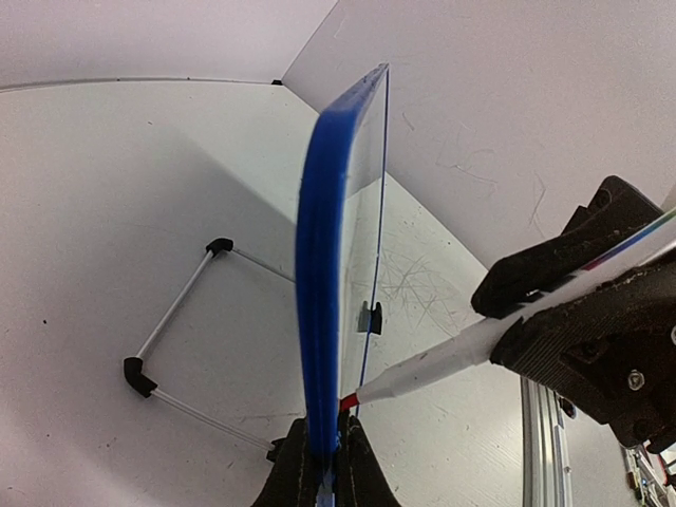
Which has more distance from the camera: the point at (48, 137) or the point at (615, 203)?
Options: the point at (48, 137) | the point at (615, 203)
the point at (48, 137)
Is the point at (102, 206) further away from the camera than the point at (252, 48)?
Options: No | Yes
No
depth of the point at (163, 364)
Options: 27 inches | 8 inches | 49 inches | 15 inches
8 inches
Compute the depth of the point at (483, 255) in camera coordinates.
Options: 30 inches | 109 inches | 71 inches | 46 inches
30 inches
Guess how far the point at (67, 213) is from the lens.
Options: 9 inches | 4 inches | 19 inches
9 inches
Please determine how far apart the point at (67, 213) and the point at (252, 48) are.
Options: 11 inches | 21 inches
21 inches
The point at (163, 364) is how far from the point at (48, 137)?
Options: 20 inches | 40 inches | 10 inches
10 inches
